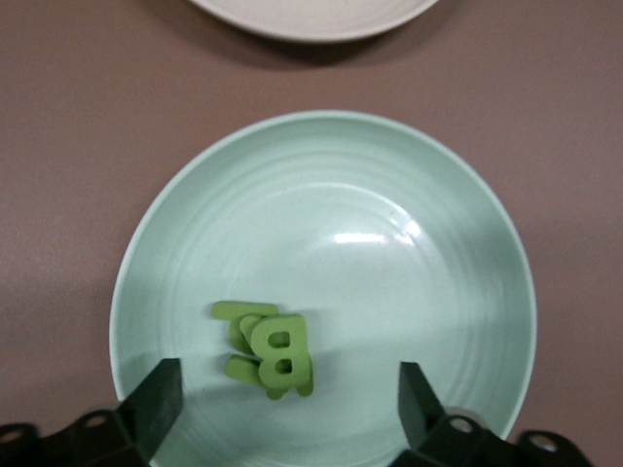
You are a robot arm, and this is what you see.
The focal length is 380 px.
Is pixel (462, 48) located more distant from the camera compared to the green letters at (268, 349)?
yep
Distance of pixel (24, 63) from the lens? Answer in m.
0.18 metres
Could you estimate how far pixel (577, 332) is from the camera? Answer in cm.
22 centimetres
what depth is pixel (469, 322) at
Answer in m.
0.20 metres
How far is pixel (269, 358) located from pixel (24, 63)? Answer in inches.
7 inches
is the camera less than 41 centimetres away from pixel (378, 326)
yep
